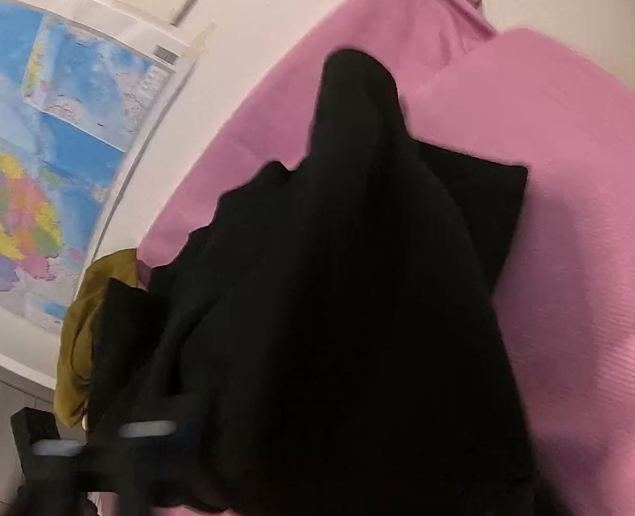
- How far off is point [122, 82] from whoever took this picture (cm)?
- Approximately 26 cm.
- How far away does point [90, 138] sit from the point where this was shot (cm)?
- Approximately 30 cm.
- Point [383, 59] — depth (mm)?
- Approximately 243 mm.
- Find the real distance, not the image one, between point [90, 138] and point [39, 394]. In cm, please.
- Approximately 152 cm.
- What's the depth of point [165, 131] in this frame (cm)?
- Approximately 32 cm.
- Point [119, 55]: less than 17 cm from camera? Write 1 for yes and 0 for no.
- 0
